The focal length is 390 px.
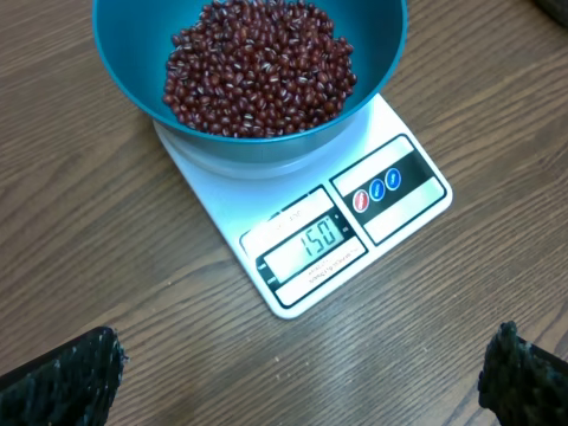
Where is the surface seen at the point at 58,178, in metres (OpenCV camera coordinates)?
(-0.162, -0.025, 0.287)

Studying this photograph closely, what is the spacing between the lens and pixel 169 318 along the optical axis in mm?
256

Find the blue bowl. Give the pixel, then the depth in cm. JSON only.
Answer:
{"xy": [123, 47], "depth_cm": 21.9}

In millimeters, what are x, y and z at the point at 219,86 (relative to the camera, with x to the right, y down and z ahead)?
(-40, -80, 246)

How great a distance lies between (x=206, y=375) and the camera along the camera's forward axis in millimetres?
245

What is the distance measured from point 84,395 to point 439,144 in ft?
0.927

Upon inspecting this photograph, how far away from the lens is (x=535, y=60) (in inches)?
12.54

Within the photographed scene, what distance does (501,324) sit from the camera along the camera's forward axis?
25.3 centimetres

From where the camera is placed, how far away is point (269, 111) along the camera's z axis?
240mm

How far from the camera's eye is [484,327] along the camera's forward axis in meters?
0.252

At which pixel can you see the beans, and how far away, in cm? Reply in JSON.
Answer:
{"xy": [255, 65], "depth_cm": 24.1}

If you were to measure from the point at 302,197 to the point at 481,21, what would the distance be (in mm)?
240

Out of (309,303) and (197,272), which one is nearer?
(309,303)

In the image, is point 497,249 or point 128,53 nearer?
point 128,53

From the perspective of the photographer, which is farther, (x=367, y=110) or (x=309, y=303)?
(x=367, y=110)

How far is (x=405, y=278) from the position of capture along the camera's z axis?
26.3 cm

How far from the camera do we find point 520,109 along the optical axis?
11.96 inches

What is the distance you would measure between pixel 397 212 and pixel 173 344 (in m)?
0.172

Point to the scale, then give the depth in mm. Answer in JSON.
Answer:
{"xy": [404, 194], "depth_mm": 263}

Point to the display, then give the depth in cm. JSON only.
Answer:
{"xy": [310, 241], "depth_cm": 25.3}

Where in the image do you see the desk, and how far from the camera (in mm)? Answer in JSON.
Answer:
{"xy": [47, 237], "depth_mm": 274}

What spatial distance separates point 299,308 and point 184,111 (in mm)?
144
